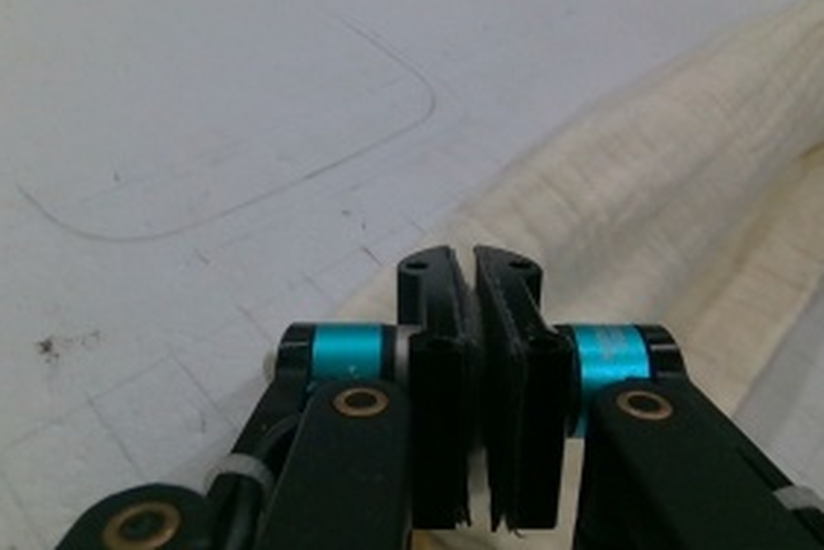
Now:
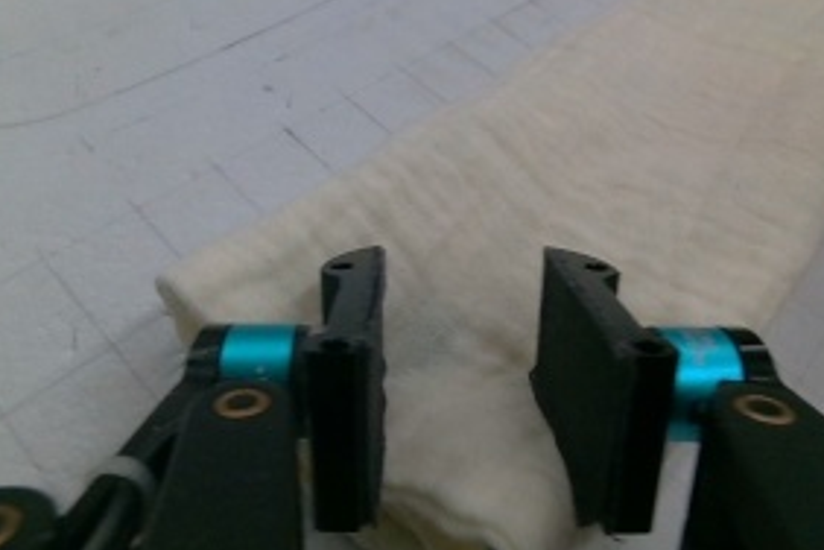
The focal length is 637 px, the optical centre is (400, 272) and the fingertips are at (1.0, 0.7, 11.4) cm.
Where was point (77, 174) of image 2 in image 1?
[195, 282]
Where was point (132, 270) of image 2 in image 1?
[246, 366]
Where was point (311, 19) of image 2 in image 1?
[377, 153]
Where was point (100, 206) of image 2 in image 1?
[216, 310]
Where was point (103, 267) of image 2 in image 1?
[222, 362]
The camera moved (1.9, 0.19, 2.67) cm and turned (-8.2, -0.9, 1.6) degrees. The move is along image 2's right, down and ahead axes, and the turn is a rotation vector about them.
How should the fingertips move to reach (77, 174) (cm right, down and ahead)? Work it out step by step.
In image 1: (195, 282)
Lens distortion: small
Without the rotation = (195, 282) rotated by (8.2, 0.9, -1.6) degrees = (204, 196)
Shift in x = 204 - 77 = 127 px
Pixels from centre = 204 - 400 = -196 px
Depth = (focal length * move right - pixels from centre * move ahead) / shift = (637 * 1.9 - (-196) * 2.67) / 127 = (1210.3 - (-523.32)) / 127 = 1733.62 / 127 = 13.7 cm
Right of the camera = (x - centre x) * depth / focal length = (77 - 400) * 13.7 / 637 = -6.9 cm
Down from the camera = (y - centre y) * depth / focal length = (174 - 272) * 13.7 / 637 = -2.1 cm
From the fingertips = (right, down, depth) - fingertips = (-6.9, -2.1, 13.7) - (1.0, 0.7, 11.4) = (-7.9, -2.8, 2.3) cm
Would closing now pinch that exact spot? no
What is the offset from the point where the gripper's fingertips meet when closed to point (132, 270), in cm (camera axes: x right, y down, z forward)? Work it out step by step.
In image 1: (246, 366)
Lens distortion: small
Without the rotation = (246, 366) rotated by (8.2, 0.9, -1.6) degrees = (260, 278)
Shift in x = 260 - 132 = 128 px
Pixels from centre = 260 - 400 = -140 px
Depth = (focal length * move right - pixels from centre * move ahead) / shift = (637 * 1.9 - (-140) * 2.67) / 128 = (1210.3 - (-373.8)) / 128 = 1584.1 / 128 = 12.4 cm
Right of the camera = (x - centre x) * depth / focal length = (132 - 400) * 12.4 / 637 = -5.2 cm
Down from the camera = (y - centre y) * depth / focal length = (270 - 272) * 12.4 / 637 = 0.0 cm
From the fingertips = (right, down, depth) - fingertips = (-5.2, 0.0, 12.4) - (1.0, 0.7, 11.4) = (-6.2, -0.7, 1.0) cm
Would closing now pinch that exact spot? no
